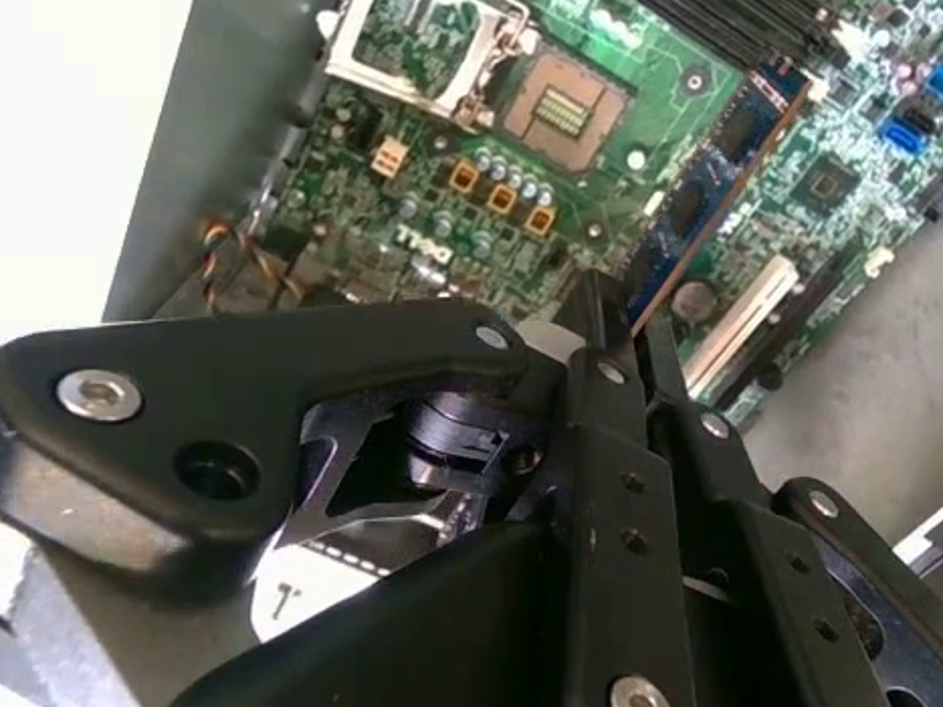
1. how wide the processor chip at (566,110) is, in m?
About 0.04 m, judging by the image.
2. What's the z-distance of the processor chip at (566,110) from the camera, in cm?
Somewhere near 32 cm.
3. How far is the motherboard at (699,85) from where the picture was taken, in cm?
It's about 32 cm away.
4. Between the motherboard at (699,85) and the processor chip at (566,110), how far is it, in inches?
Approximately 2 in.
